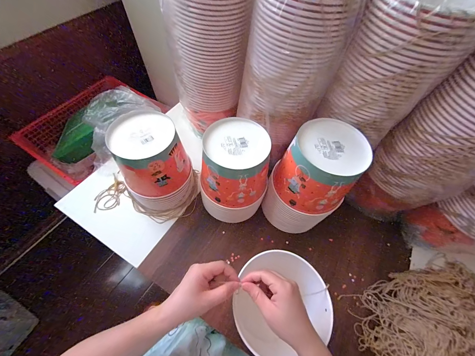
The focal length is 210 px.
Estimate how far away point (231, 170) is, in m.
0.41
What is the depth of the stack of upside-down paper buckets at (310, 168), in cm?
46.2
